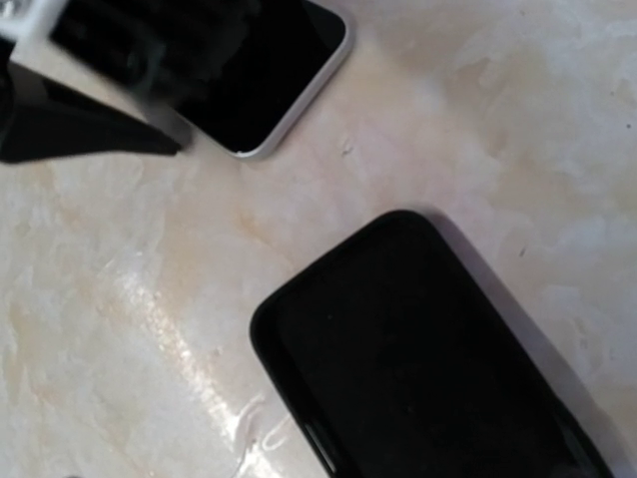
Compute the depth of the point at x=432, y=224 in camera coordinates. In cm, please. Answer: 16.9
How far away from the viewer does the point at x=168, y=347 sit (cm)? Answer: 20.1
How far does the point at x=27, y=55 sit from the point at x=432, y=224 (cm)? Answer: 24.8
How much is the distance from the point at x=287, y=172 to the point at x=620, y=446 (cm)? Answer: 15.4
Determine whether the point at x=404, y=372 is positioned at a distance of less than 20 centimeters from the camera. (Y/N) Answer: Y
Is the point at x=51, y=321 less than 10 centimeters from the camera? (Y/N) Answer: N
